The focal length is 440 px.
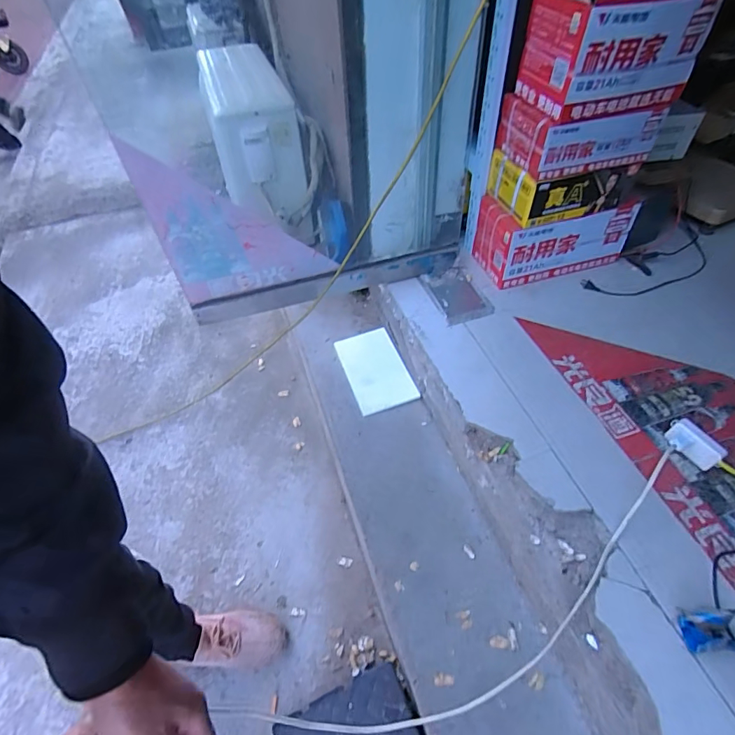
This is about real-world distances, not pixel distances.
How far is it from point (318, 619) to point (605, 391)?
851mm

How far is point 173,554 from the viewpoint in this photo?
1.12 m

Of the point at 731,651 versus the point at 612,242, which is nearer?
the point at 731,651

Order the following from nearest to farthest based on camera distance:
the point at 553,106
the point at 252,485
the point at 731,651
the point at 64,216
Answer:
1. the point at 731,651
2. the point at 553,106
3. the point at 252,485
4. the point at 64,216

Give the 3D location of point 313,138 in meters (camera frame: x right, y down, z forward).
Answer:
(-0.187, -0.797, 1.536)

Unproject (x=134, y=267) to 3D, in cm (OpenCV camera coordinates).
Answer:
(-102.5, -43.9, 194.0)

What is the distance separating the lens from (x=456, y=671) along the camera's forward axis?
2.727 ft

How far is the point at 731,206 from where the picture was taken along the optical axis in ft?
4.38

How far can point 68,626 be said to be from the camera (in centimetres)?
32.8

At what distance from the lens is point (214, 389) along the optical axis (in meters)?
1.42

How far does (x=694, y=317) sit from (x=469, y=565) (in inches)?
34.69

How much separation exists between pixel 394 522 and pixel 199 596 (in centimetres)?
49.7

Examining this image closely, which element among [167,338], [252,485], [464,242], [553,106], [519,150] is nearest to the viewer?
[553,106]

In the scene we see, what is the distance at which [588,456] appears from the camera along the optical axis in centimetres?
91.7

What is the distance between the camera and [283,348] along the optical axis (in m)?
1.54

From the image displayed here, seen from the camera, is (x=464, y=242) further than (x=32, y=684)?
Yes

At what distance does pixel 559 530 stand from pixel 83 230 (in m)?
2.33

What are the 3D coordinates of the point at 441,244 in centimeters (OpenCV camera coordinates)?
(22.0, -36.6, 131.3)

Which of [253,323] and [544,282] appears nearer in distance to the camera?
[544,282]

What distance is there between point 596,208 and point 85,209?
2.23 metres

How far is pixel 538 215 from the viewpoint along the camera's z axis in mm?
1107

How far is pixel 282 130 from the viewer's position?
139.8 centimetres

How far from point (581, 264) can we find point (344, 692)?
1.24 meters
